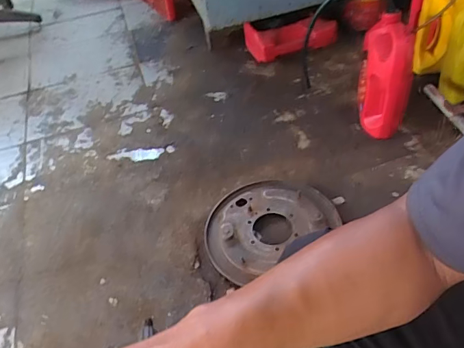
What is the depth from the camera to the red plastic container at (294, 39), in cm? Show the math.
Edges: (245, 43), (337, 35)
Physical size across the line of sight ~ 25.9 cm
Size in the image = sqrt((337 - 245)**2 + (43 - 35)**2) = 92 px
Focal length ~ 430 px
Depth = focal length * physical size / size in the image = 430 * 25.9 / 92 = 121.1 cm
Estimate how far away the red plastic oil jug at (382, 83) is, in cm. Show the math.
Edges: (395, 12), (377, 139)
Physical size across the line of sight ~ 30.2 cm
Size in the image = sqrt((395 - 377)**2 + (139 - 12)**2) = 128 px
Depth = focal length * physical size / size in the image = 430 * 30.2 / 128 = 101.5 cm
